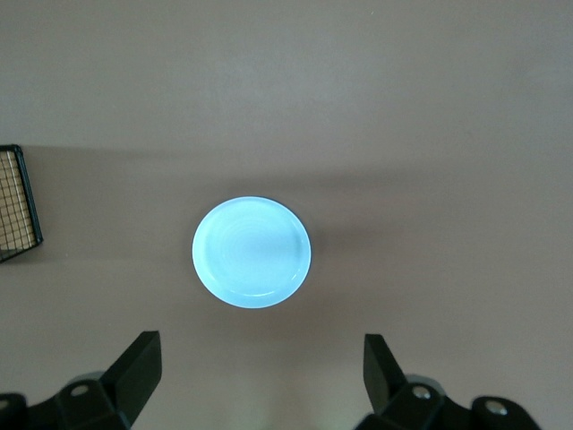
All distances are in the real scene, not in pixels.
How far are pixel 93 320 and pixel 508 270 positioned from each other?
706mm

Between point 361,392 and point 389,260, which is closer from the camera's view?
point 389,260

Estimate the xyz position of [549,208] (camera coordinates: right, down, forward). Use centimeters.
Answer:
(41.0, -1.3, 54.0)

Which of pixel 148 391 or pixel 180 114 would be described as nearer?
pixel 148 391

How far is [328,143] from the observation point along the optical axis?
51.6 centimetres

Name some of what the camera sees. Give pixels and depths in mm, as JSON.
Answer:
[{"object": "plate", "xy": [252, 253], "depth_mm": 558}]

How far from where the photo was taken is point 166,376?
0.622 metres

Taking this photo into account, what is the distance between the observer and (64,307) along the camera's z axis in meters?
0.587

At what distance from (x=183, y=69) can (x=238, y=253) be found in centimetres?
28.5

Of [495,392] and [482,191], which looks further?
[495,392]

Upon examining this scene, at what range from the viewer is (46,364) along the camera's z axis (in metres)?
0.615

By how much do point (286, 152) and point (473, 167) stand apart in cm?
28.6

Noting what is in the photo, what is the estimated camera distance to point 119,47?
1.581ft

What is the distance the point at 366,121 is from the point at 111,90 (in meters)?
0.373

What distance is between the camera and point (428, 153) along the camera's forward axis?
20.44 inches

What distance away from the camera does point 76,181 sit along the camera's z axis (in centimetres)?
53.1

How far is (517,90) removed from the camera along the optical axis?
0.496 meters

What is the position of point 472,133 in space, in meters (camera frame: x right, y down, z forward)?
(0.273, -0.124, 0.511)
